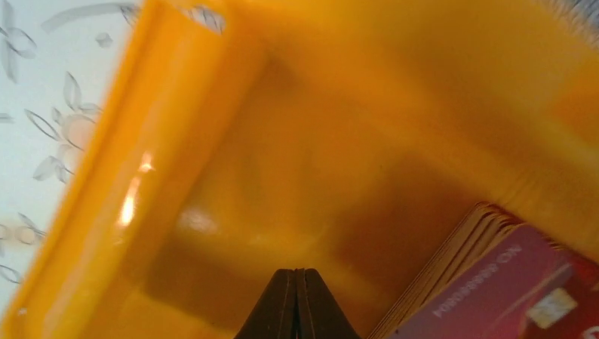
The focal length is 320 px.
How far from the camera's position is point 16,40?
0.093m

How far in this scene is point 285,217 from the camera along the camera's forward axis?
11.4 centimetres

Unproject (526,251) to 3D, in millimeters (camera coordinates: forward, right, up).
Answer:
(87, 61, -22)

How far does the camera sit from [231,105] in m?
0.102

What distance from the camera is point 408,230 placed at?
0.118 metres

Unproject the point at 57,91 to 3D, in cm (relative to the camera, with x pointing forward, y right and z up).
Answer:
(9.7, -7.4, 2.4)

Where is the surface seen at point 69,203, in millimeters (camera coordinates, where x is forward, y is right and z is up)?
(106, -77, -11)

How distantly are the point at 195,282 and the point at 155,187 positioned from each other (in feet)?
0.127

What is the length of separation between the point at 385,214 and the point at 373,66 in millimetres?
51

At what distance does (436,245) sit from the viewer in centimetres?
12.1

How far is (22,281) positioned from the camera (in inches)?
4.49

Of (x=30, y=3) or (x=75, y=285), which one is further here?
(x=75, y=285)

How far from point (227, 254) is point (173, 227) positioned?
21mm

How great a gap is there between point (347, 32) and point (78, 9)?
7.9cm

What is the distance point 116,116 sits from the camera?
100 mm

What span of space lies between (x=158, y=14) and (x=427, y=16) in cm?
8.1

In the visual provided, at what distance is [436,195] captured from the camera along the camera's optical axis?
115 mm

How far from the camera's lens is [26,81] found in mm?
96

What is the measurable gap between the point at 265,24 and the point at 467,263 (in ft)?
0.301
